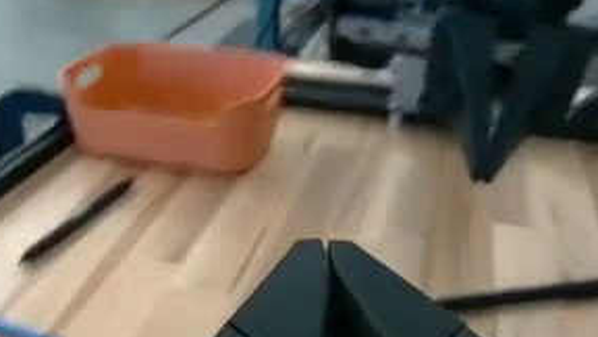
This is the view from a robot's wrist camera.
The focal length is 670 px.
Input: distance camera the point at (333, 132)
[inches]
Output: Somewhere near 28.4 in.
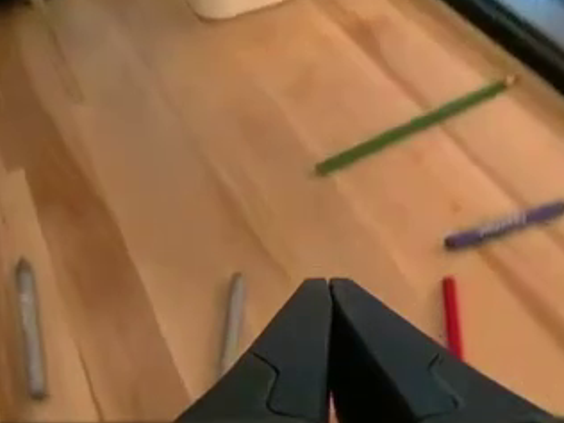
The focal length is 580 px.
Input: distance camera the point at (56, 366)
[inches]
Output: Somewhere near 11.6 in.
